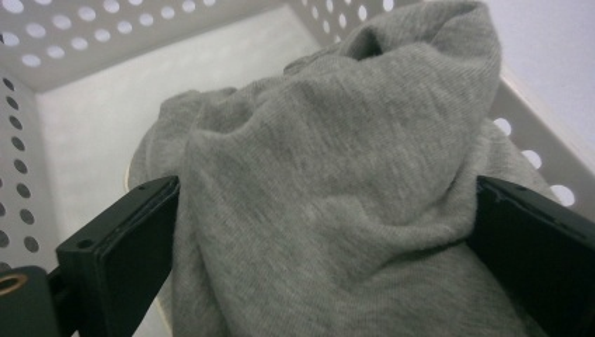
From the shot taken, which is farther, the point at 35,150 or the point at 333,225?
the point at 35,150

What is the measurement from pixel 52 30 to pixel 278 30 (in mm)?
142

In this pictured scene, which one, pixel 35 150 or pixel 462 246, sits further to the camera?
pixel 35 150

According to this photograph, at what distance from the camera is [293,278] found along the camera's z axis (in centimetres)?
7.7

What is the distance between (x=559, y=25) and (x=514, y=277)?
0.828 feet

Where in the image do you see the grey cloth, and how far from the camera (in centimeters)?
(337, 141), 8.3 centimeters

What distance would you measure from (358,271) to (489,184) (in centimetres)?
4.3

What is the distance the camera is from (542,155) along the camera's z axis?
0.328ft

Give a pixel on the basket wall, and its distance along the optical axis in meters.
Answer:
[42, 42], 0.185 meters

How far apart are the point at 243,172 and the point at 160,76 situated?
0.166 m

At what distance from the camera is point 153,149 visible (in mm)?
119

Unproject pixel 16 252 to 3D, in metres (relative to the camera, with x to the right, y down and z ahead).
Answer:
(-0.123, 0.036, 0.133)

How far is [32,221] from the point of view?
15.1cm

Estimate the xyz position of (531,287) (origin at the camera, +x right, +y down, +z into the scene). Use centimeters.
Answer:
(5.5, 2.8, 7.1)

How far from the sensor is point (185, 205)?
86 millimetres

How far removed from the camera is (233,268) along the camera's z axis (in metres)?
0.076

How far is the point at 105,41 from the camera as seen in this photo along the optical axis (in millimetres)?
201

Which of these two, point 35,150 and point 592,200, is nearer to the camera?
point 592,200

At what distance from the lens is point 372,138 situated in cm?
8.1
